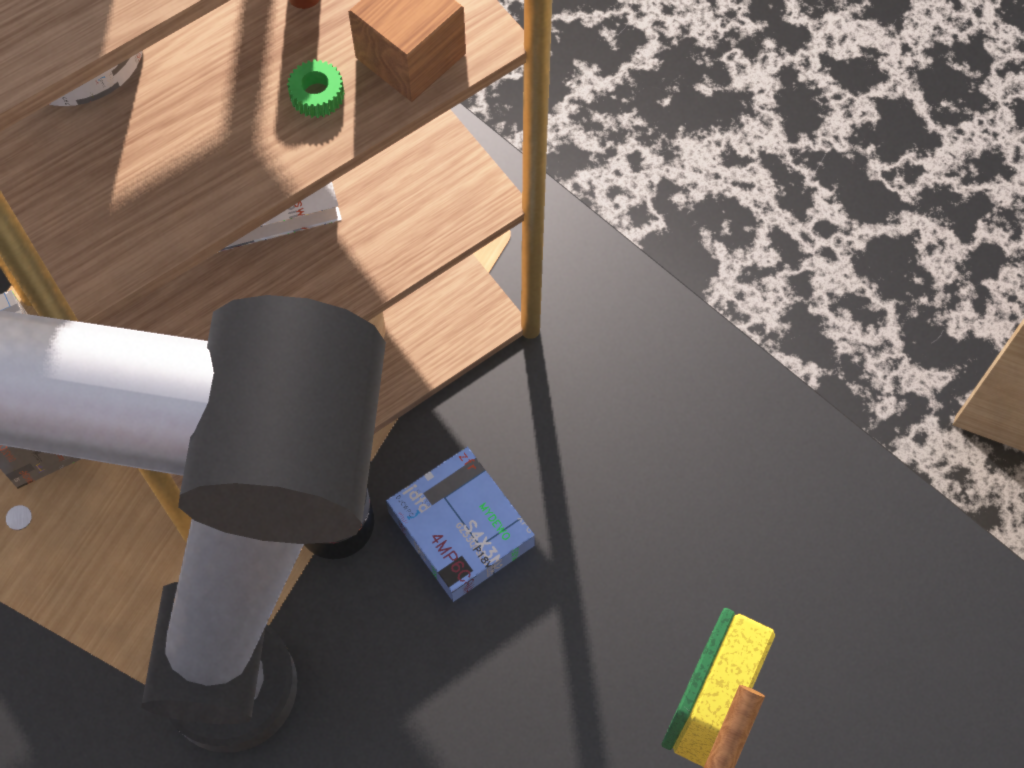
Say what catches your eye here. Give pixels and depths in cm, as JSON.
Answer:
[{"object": "sponge", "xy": [717, 684], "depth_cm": 71.5}, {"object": "gear", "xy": [312, 77], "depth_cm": 88.4}]

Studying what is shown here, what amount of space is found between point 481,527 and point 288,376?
57.5 cm

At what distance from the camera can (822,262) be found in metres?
2.205

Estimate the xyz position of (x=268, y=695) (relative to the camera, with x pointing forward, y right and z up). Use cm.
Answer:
(110.4, -17.5, -22.3)

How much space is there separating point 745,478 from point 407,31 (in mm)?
508

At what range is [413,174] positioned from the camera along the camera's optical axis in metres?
1.085

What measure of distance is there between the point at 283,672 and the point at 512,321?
1.104 ft

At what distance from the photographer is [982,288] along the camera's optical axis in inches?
86.15

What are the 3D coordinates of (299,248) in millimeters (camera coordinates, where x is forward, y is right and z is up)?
(1061, -146, 93)

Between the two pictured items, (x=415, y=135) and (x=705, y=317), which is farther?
(x=705, y=317)

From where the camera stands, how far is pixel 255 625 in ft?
2.844

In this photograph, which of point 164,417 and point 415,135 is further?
point 415,135

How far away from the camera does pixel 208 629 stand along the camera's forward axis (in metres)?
0.862

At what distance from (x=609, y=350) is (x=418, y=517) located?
0.215m

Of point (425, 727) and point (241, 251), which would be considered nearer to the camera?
point (241, 251)

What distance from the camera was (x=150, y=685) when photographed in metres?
1.012

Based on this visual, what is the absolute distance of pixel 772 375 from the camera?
1242 millimetres

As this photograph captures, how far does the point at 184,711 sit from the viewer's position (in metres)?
1.028
